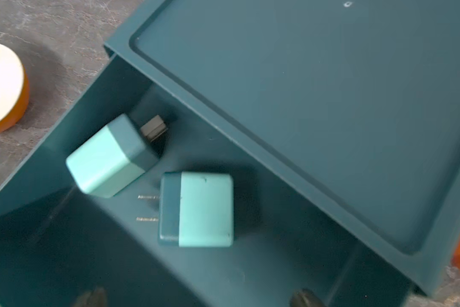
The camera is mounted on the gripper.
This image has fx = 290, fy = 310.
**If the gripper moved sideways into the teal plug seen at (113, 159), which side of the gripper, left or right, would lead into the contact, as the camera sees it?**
left

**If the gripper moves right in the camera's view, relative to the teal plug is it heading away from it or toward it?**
away from it

